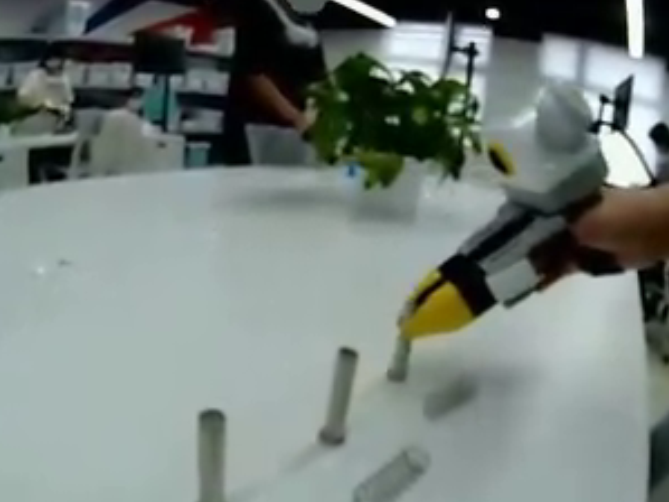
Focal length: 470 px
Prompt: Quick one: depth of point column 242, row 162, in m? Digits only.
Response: 1.604

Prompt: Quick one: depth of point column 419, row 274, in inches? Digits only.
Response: 23.8

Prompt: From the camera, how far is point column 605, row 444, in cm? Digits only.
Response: 27.9

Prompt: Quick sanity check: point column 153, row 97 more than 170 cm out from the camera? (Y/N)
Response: Y.

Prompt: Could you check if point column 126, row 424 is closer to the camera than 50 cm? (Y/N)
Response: Y.

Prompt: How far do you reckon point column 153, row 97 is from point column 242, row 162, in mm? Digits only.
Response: 2545

